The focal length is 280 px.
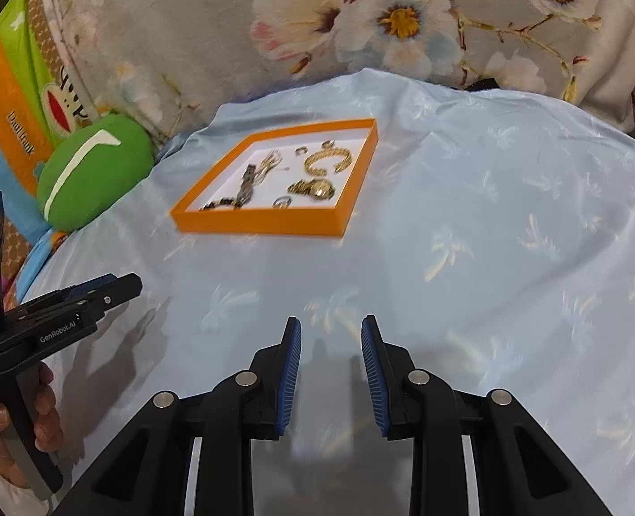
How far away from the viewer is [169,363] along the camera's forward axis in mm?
176

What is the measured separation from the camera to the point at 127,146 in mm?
505

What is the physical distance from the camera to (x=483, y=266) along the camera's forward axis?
17.3 centimetres

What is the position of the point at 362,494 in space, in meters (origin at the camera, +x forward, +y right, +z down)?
(0.095, 0.020, 0.114)

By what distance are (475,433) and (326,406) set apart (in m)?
0.091

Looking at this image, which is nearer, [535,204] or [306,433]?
[306,433]

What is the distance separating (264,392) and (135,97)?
0.713 metres

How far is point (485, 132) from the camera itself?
28.0cm

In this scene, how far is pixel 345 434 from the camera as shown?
121 mm

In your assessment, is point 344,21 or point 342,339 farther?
point 344,21

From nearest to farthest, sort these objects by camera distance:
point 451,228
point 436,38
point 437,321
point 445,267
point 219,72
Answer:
1. point 437,321
2. point 445,267
3. point 451,228
4. point 436,38
5. point 219,72

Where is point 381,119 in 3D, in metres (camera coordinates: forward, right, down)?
(0.350, 0.089, -0.196)

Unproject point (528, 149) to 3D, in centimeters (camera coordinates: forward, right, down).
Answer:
(24.4, 25.4, -13.3)

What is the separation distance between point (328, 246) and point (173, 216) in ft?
0.626

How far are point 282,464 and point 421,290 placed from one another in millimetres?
137

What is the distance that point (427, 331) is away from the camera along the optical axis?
0.152m

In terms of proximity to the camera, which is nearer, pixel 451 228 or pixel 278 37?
pixel 451 228

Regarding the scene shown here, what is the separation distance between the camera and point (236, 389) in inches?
2.82

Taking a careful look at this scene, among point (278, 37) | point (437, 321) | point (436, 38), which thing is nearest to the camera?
point (437, 321)

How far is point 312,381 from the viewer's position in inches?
5.83

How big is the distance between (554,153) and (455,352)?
0.298m

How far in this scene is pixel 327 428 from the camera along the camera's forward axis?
126 mm

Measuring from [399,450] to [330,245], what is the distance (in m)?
0.161
